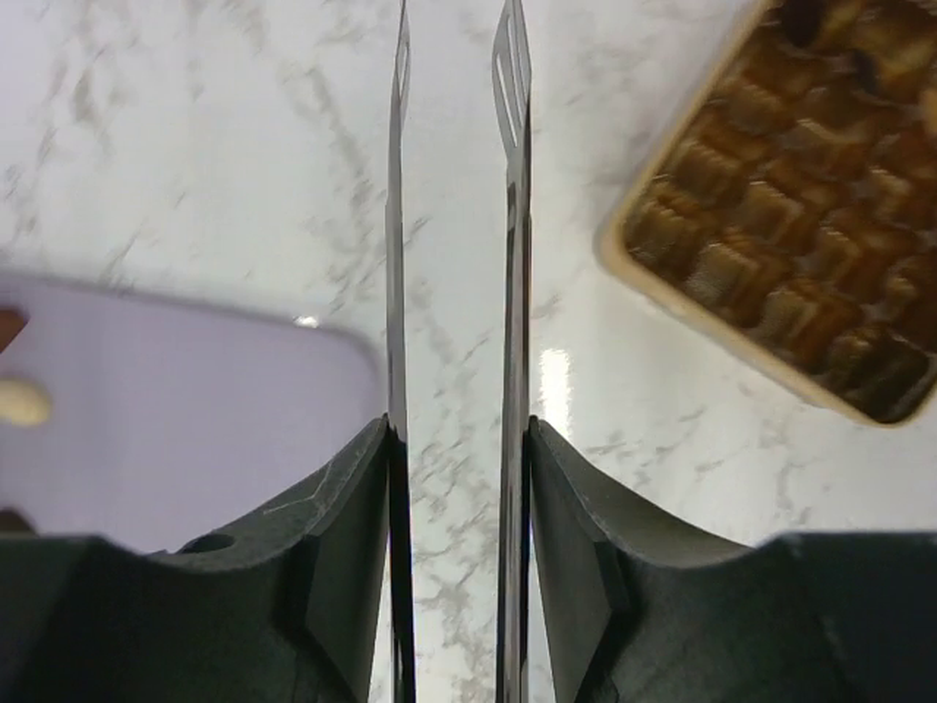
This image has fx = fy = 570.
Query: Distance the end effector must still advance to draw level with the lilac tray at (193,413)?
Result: Roughly 12.5 cm.
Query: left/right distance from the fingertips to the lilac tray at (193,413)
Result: 16.9 cm to the left to line up with the lilac tray at (193,413).
